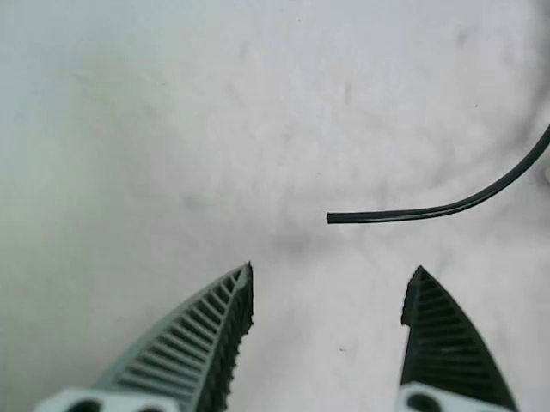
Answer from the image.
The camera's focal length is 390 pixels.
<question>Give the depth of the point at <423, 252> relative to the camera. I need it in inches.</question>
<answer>6.4 in</answer>
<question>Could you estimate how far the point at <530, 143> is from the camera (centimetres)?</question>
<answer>16.3 cm</answer>
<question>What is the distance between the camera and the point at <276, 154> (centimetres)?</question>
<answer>16.8 cm</answer>
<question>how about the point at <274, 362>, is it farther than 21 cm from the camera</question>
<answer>No</answer>
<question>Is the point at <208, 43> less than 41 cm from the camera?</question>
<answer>Yes</answer>
